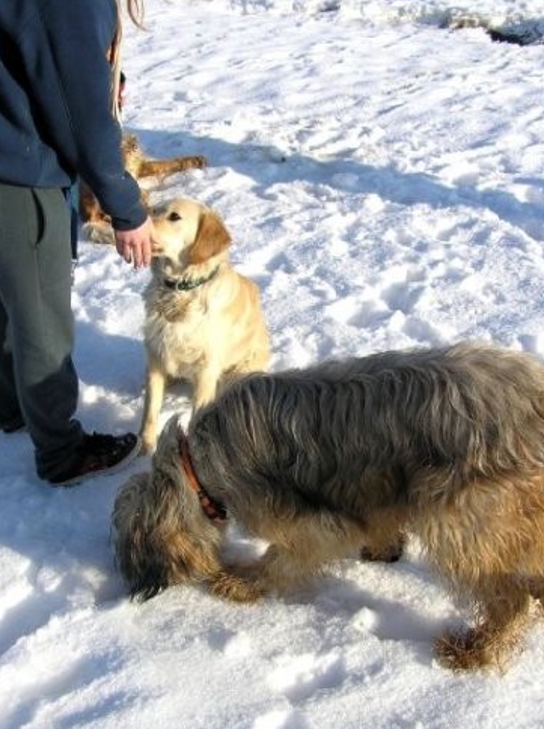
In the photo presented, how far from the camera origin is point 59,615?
9.55ft

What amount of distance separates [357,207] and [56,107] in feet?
12.1

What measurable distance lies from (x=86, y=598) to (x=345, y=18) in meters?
10.2

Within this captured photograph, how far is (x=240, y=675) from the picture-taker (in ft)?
8.90

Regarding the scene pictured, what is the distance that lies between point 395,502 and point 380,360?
1.55ft

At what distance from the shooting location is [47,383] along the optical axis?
10.8ft

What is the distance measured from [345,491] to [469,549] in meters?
0.42

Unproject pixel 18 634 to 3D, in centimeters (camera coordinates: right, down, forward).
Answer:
(-91, 97, 287)

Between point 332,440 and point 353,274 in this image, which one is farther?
point 353,274

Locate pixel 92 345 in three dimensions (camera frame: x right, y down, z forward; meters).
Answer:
(-1.04, -0.11, 4.63)

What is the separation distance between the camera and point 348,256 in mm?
5355

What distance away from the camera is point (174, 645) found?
2833 millimetres

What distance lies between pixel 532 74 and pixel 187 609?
7401 millimetres

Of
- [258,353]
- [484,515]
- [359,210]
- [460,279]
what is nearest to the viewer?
[484,515]

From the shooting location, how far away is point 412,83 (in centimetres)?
840

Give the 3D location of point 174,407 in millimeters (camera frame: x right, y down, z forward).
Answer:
(-513, 225, 4206)

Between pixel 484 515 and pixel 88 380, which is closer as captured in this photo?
pixel 484 515

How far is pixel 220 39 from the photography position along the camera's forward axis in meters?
10.4

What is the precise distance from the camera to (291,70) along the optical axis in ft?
29.7

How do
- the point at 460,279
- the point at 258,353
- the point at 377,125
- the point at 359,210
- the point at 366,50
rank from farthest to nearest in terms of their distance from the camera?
the point at 366,50 → the point at 377,125 → the point at 359,210 → the point at 460,279 → the point at 258,353

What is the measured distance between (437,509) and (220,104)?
21.4 feet

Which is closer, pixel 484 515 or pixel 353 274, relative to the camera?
pixel 484 515

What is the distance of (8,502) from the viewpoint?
3517 mm
